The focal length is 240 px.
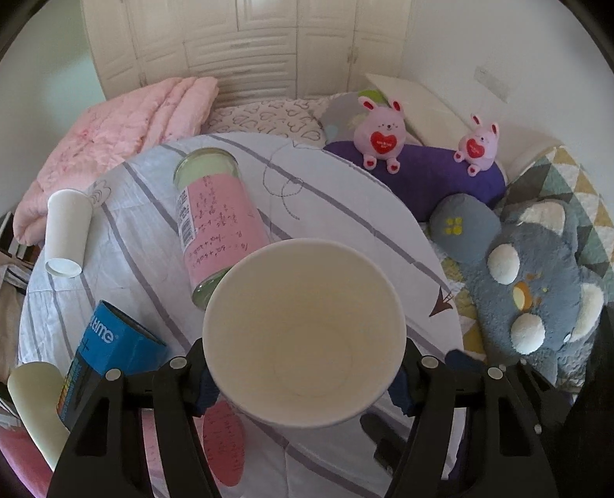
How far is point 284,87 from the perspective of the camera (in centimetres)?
149.0

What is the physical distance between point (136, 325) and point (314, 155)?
0.26 meters

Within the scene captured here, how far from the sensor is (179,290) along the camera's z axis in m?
0.18

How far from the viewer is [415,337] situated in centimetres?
17.0

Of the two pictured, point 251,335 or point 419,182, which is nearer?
point 251,335

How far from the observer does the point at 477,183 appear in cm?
51.4

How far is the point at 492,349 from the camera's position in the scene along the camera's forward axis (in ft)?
1.39

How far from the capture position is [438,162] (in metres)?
0.52

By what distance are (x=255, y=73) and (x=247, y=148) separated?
1584mm

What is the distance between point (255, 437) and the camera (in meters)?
0.13

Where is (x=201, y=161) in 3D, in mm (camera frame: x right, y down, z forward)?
(-89, -75, 179)

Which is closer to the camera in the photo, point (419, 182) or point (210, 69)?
point (419, 182)

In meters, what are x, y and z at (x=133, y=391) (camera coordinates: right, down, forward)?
(-0.061, 0.050, 0.057)

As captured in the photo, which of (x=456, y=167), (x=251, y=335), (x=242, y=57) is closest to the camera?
(x=251, y=335)

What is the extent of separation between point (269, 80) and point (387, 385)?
6.180 feet

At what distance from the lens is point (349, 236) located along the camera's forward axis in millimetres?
217

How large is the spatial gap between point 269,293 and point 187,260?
0.08 meters

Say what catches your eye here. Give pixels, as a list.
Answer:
- cup (303, 339)
